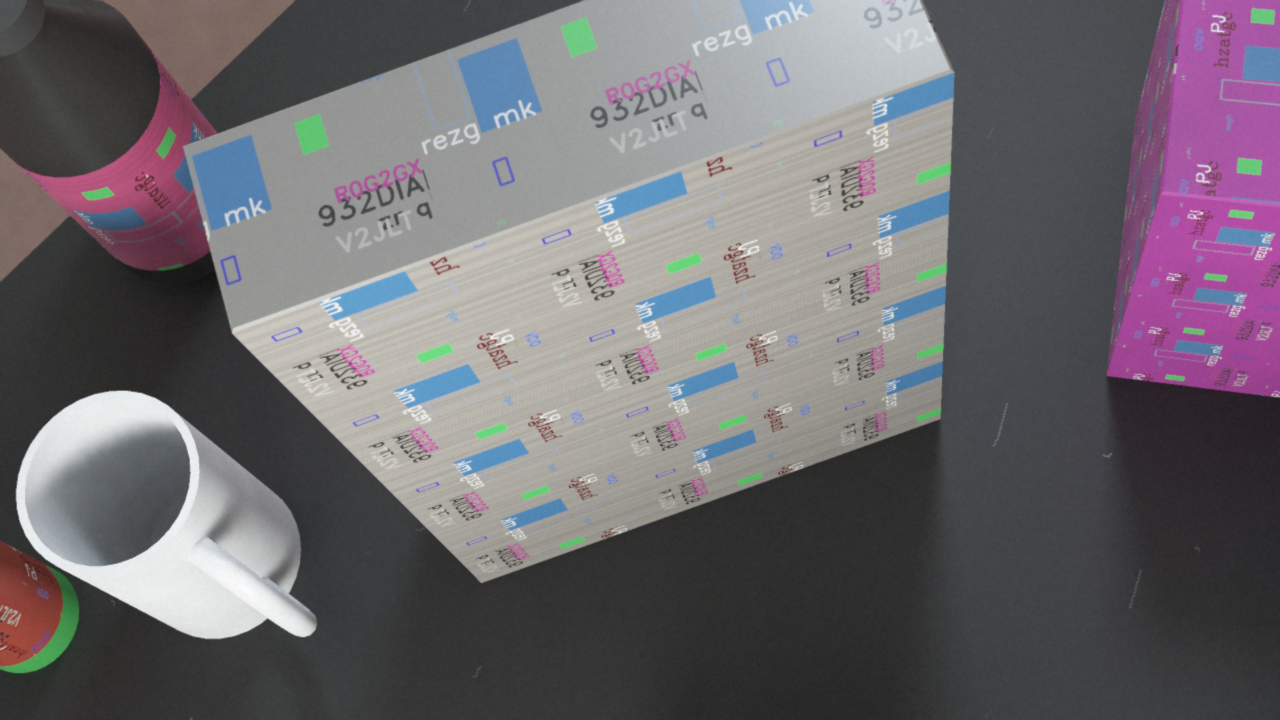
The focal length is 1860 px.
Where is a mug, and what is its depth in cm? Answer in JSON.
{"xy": [134, 494], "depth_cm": 71.4}
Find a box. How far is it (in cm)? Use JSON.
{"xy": [602, 259], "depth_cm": 48.5}
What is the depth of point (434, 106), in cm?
46.8
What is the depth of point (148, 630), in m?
0.730
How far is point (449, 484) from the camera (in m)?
0.604
